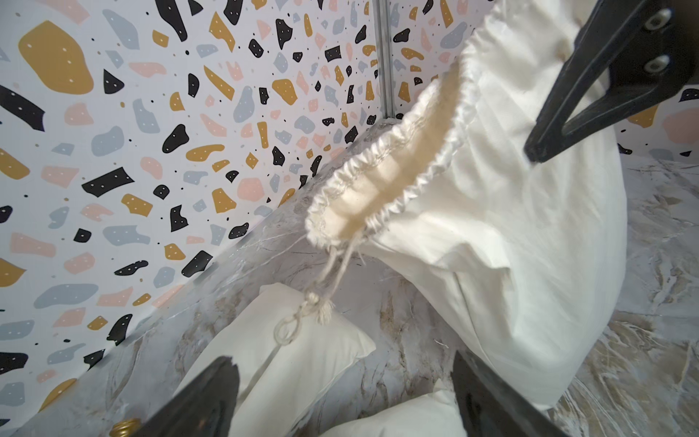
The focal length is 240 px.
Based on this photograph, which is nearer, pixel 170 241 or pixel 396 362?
pixel 396 362

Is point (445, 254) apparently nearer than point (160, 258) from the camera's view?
Yes

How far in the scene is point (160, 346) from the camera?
0.383 m

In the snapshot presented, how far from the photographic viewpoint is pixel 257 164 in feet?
1.696

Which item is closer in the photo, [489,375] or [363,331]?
[489,375]

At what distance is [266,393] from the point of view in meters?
0.224

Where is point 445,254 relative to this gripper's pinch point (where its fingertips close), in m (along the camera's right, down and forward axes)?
(0.054, -0.036, 0.039)

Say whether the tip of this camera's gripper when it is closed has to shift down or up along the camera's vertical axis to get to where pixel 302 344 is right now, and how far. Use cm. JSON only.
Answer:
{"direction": "down", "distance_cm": 6.6}

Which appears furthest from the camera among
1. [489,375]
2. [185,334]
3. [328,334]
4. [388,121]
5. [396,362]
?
[388,121]

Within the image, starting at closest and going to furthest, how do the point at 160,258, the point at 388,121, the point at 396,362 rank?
the point at 396,362, the point at 160,258, the point at 388,121

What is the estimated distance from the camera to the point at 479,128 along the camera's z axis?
0.121m

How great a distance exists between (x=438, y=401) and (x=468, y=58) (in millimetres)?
274

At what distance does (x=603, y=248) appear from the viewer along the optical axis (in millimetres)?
158

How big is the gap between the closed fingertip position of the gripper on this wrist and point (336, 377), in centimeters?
21.6

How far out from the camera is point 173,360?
36.3 centimetres

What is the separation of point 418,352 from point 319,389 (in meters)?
0.133

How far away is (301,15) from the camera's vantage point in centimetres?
48.8

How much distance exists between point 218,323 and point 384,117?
70.2cm

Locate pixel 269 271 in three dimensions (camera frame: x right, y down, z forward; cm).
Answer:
(-13.6, 7.4, 44.1)

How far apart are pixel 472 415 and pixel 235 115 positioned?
51.2cm

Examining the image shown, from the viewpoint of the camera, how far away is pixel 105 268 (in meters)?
0.374

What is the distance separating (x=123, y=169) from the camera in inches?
14.05

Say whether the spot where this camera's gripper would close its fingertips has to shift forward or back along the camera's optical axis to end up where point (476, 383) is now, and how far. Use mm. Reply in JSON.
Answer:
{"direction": "back", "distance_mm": 19}

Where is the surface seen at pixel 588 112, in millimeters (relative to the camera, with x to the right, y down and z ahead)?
(124, -55, 124)

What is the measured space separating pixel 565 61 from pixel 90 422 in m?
0.589

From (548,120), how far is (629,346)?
1.054 feet

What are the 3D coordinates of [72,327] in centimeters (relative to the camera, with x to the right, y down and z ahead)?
(-40.7, 13.9, 36.4)
